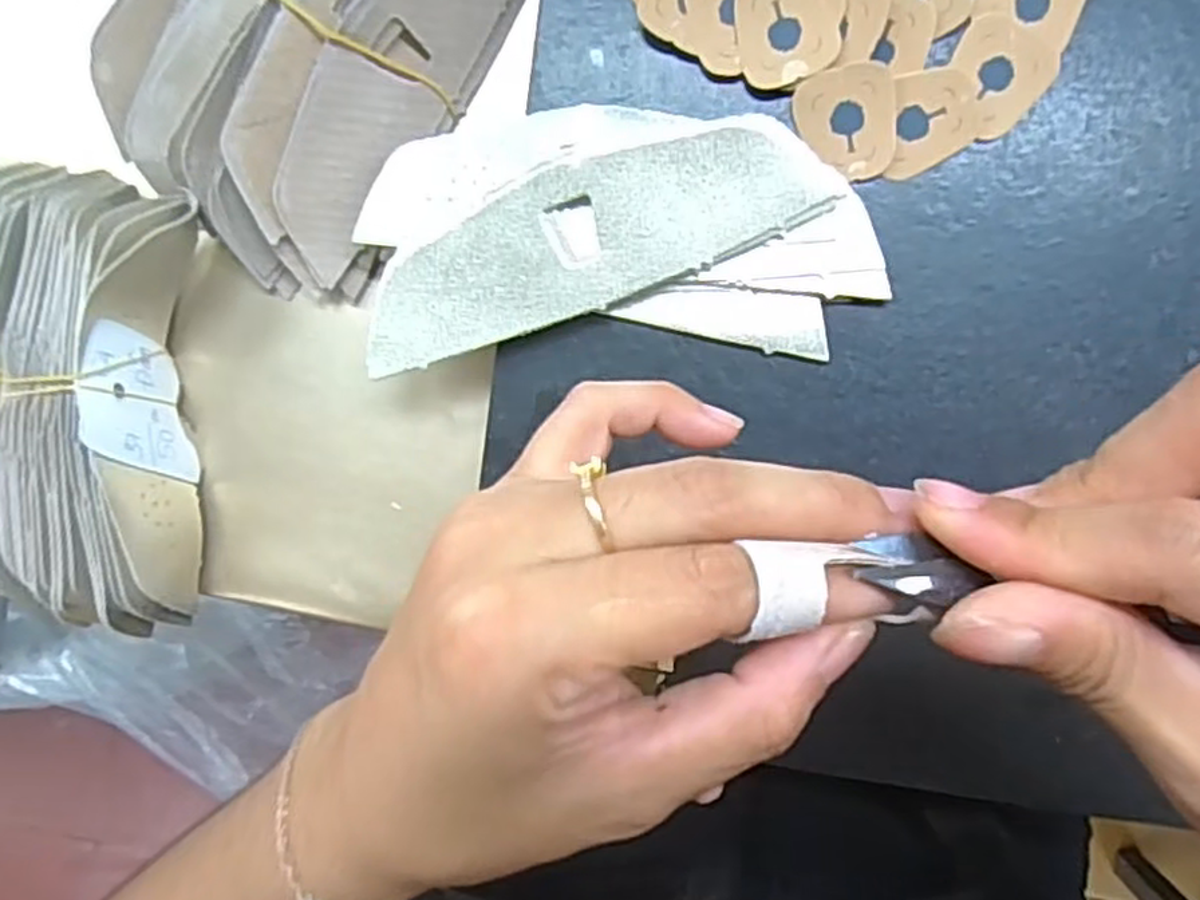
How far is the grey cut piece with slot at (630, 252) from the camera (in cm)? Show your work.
Opposite edges: (367, 343), (841, 195)
Real size ≈ 17.7 cm
Size in pixels = √((841 − 367)² + (343 − 195)²) = 497 px
Focal length ≈ 880 px
Distance = focal length × real size ÷ size in pixels = 880 × 17.7 ÷ 497 = 31.3 cm
